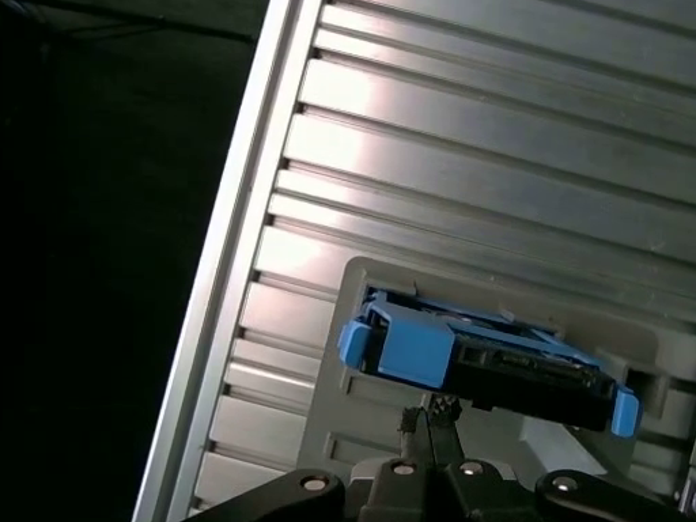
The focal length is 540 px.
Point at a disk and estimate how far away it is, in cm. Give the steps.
Position in the image: (496, 363)
Endpoints: (344, 325), (639, 403)
Size in the image = √((639 − 344)² + (403 − 325)²) = 305 px
Physical size ≈ 11.4 cm
Distance from the camera = focal length × physical size ÷ size in the image = 540 × 11.4 ÷ 305 = 20.2 cm
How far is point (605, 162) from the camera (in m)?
0.365
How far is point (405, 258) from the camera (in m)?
0.364
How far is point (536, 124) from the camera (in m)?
0.366
